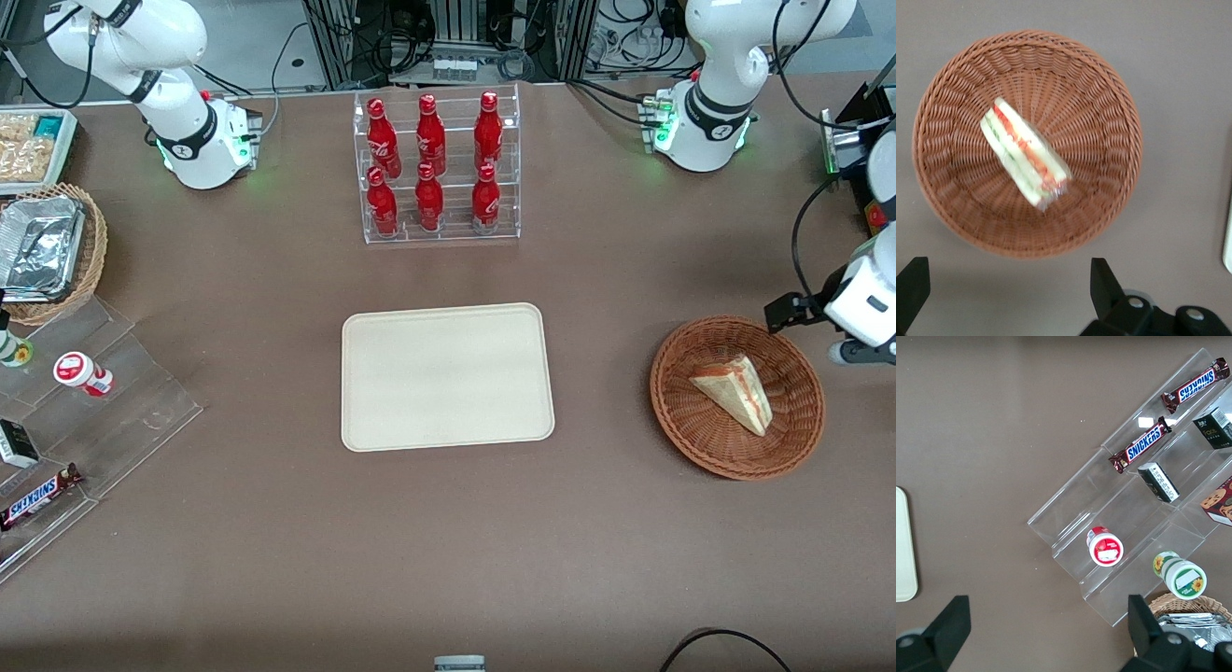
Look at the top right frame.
the sandwich @ (1024,155) vs the basket @ (946,206) nearest fingers	the sandwich
